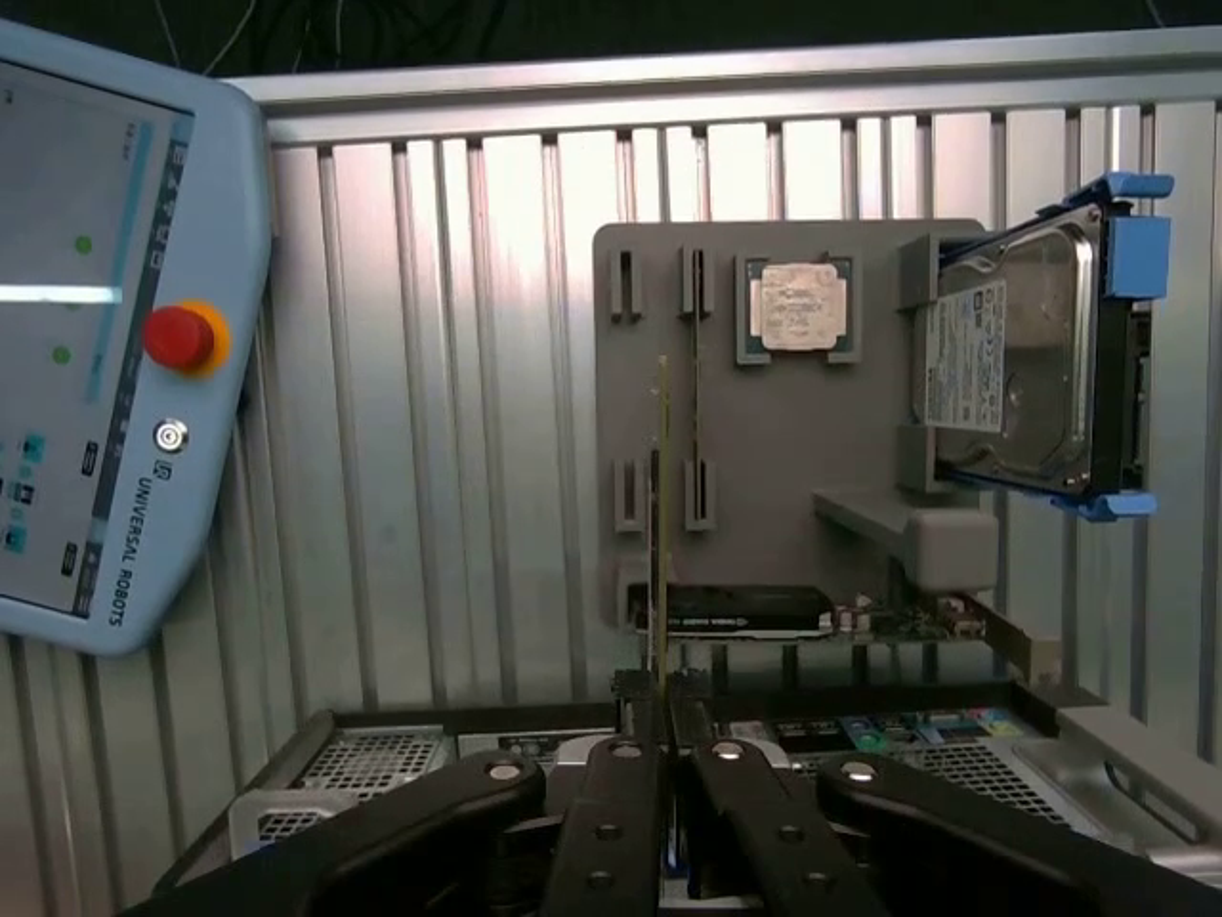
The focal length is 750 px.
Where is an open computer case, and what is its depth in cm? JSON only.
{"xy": [371, 767], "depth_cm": 37.9}
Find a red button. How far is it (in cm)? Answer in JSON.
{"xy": [182, 339], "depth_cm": 34.9}
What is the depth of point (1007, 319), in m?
0.300
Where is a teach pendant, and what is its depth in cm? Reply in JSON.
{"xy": [96, 323], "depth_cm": 37.2}
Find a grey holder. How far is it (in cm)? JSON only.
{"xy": [762, 516], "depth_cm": 40.7}
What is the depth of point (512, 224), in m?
0.401
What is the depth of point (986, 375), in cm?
31.8
